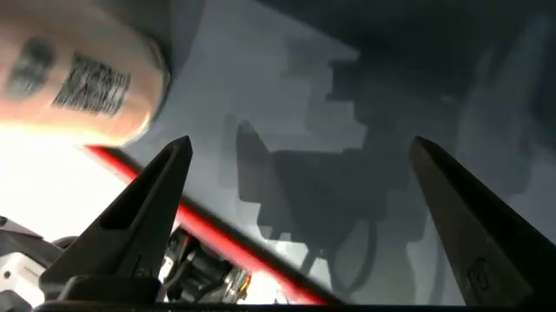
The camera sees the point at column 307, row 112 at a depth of 0.19 m.
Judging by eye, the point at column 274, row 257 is 0.19 m from the camera.
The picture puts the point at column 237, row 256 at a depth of 0.19 m.
